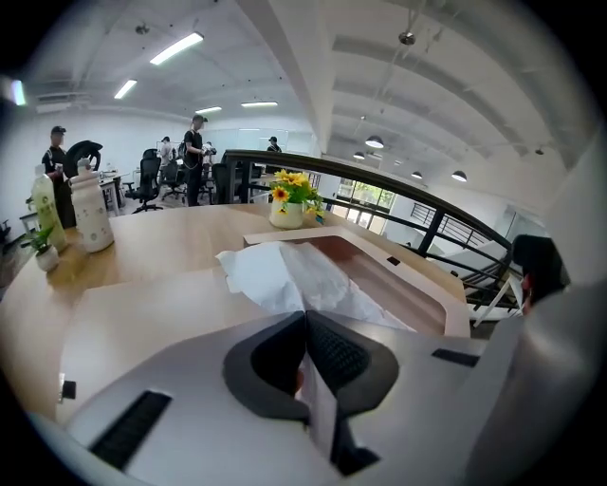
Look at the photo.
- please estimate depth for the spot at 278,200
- ~31.7 cm
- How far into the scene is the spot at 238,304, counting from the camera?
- ~16.8 cm
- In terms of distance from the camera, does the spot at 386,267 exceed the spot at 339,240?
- no
